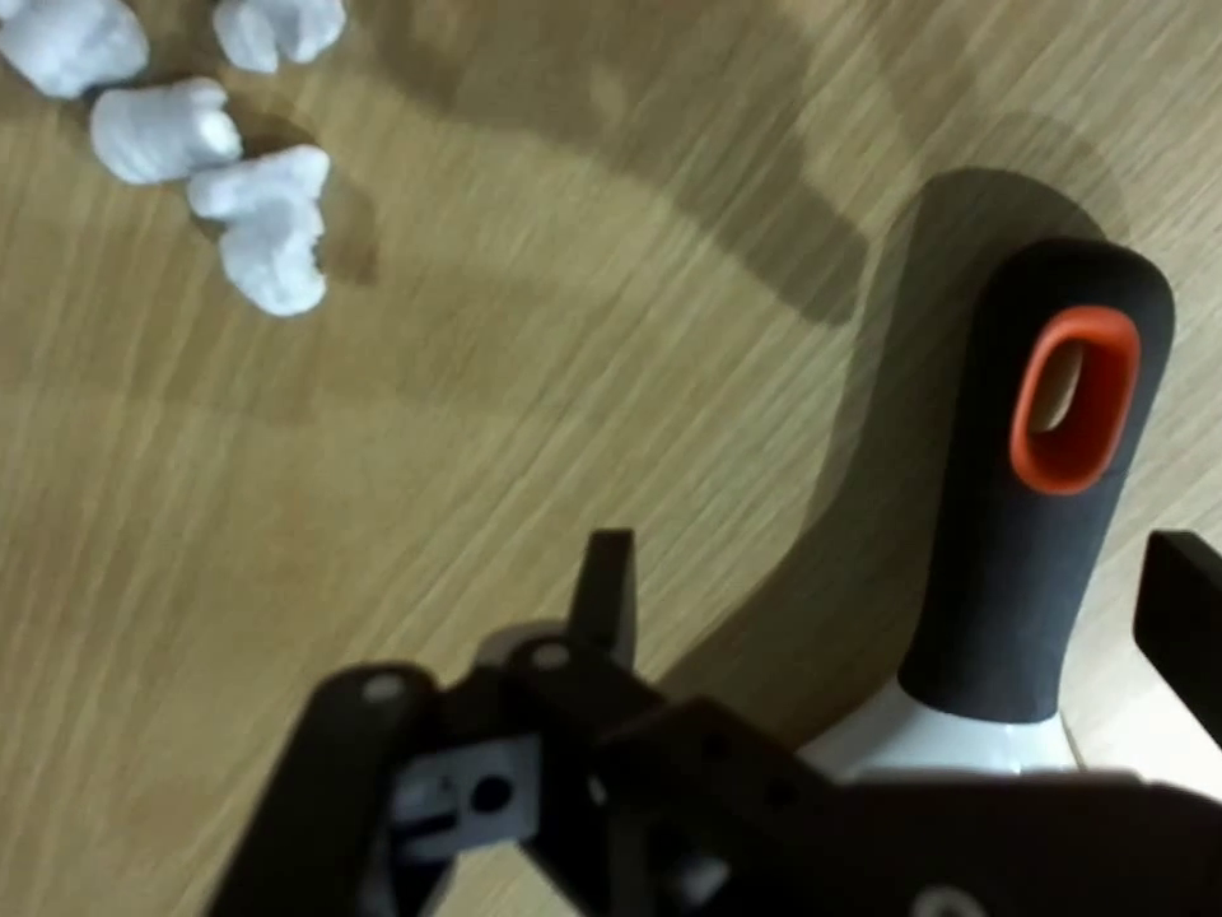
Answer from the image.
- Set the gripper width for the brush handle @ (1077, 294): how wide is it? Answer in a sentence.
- It's about 3.4 cm across.
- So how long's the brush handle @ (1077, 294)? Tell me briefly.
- 10.6 cm.
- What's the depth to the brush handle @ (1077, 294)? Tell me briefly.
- 17.1 cm from the camera.
